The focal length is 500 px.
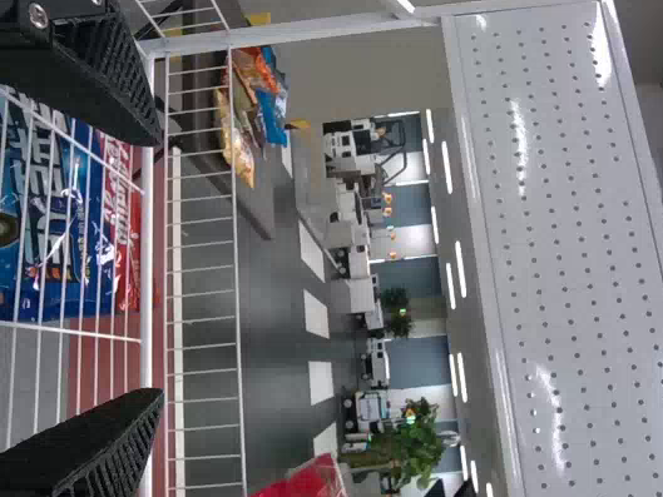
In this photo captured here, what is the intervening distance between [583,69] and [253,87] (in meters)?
1.162

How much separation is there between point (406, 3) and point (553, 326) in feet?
1.251

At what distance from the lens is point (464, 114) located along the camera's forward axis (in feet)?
1.720

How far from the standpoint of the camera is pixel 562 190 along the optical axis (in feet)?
1.615

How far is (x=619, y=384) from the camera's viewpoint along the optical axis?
1.446 ft

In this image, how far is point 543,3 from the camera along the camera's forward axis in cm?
54.8

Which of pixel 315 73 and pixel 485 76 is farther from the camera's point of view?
pixel 315 73

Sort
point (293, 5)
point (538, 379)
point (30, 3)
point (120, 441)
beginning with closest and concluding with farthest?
point (30, 3) → point (120, 441) → point (538, 379) → point (293, 5)

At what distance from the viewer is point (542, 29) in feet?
1.767

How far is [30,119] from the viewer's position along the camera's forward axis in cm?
45.9

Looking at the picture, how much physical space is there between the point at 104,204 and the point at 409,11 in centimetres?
38.5

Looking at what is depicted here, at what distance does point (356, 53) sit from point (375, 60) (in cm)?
9.4

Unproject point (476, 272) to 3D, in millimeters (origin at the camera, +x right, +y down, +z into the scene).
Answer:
(144, 24, 484)

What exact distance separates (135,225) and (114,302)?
0.276ft

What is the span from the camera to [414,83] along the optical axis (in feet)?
7.617

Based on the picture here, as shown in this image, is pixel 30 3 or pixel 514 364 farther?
pixel 514 364

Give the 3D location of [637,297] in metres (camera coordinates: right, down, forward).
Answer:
(0.295, 0.047, 0.459)

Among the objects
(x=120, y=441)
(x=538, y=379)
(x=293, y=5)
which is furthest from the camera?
(x=293, y=5)

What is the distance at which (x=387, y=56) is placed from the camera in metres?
2.171

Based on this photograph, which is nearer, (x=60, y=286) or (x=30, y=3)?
(x=30, y=3)

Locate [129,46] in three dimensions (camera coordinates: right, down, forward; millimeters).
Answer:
(-53, -53, 134)

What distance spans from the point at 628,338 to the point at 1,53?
0.507 meters

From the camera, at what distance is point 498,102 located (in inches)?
20.61
